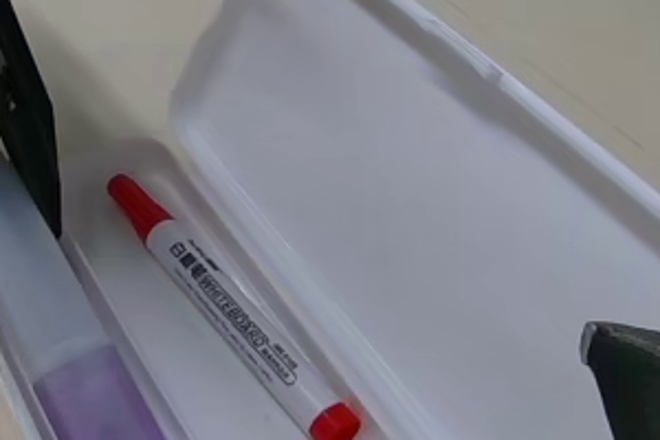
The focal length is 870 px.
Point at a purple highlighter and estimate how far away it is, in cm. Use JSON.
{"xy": [97, 410], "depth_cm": 24.6}
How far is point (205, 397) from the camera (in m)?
0.26
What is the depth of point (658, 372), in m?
0.09
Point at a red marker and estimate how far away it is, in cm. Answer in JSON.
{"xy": [273, 355], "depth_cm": 26.0}
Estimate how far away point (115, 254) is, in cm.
29.8
